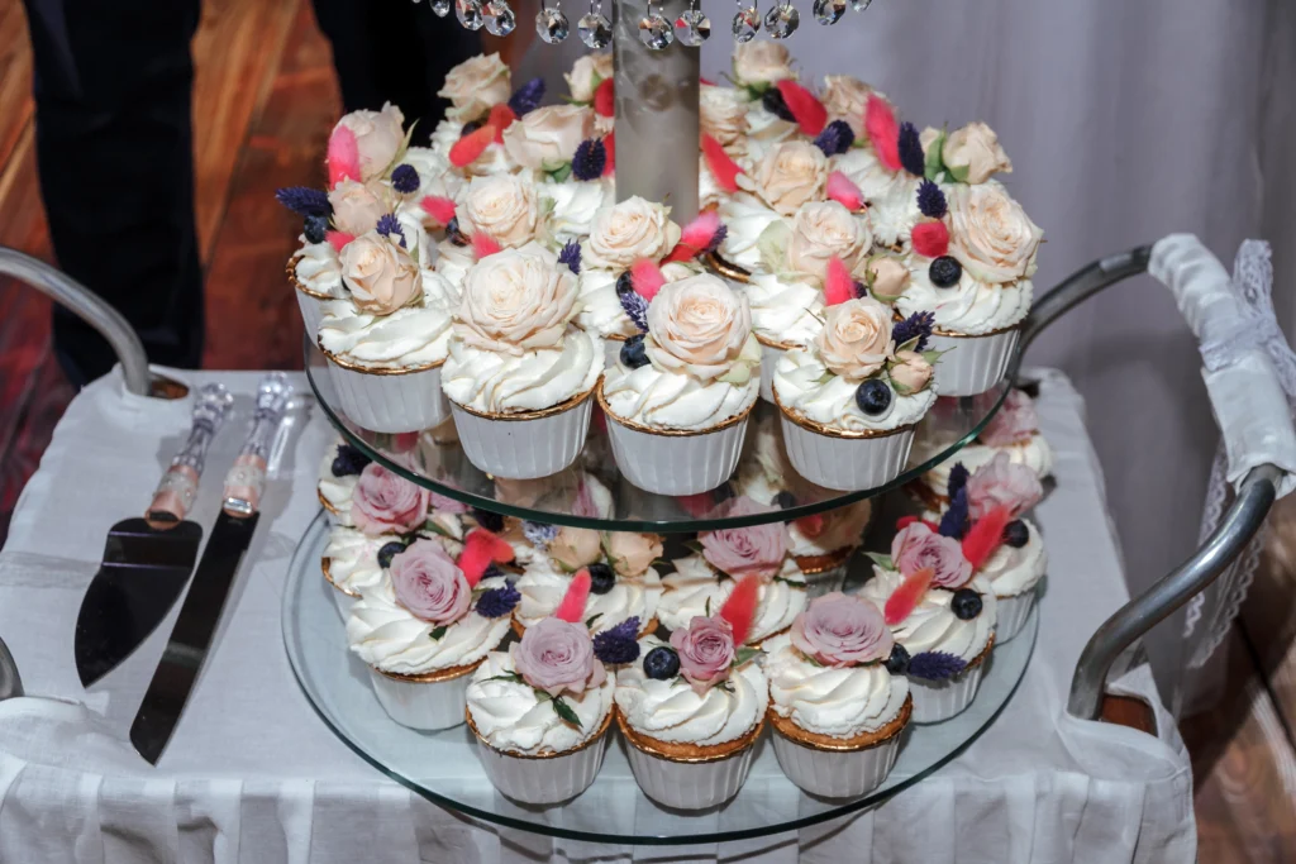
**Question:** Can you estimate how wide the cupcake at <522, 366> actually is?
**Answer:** approximately 6.9 cm

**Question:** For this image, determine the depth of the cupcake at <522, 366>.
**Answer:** approximately 93.8 cm

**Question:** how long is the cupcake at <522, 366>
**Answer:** approximately 10.1 cm

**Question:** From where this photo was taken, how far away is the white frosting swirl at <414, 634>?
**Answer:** approximately 100.7 cm

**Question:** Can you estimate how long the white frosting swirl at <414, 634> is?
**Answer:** approximately 7.5 cm

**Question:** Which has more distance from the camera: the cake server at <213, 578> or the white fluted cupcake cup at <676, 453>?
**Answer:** the cake server

